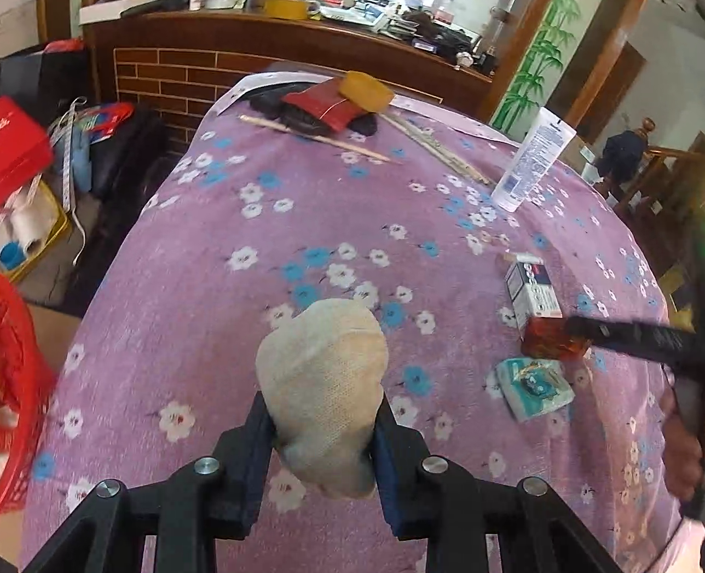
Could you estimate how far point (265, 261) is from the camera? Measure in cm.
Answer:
26.4
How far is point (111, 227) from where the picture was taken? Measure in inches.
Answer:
25.0
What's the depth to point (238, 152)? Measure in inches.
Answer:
13.1
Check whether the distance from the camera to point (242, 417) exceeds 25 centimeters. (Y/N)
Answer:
N
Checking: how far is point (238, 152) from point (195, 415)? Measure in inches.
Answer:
10.8
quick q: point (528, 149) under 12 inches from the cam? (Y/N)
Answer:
N
